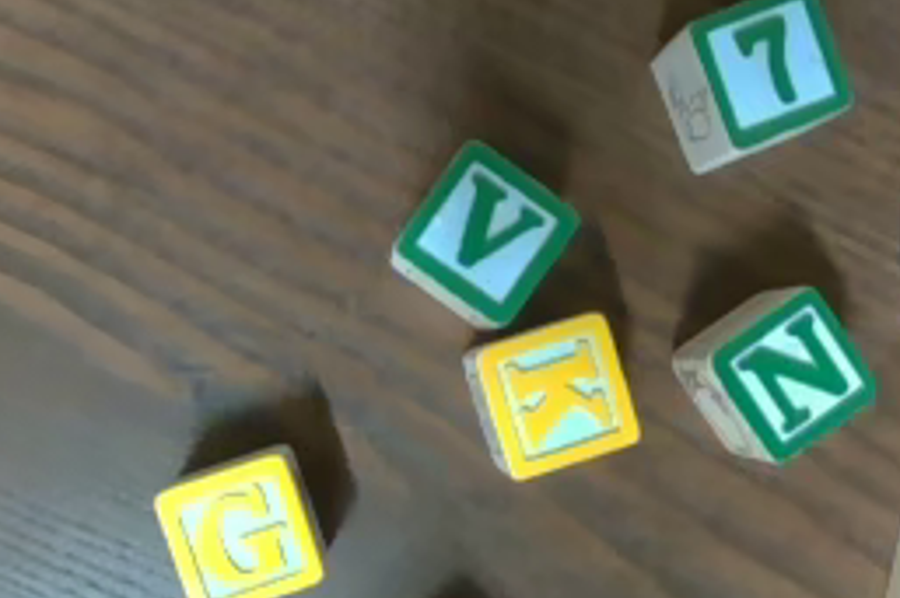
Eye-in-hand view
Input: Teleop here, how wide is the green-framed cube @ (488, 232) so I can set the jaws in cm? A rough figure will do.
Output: The physical width of the green-framed cube @ (488, 232) comes out to 3 cm.
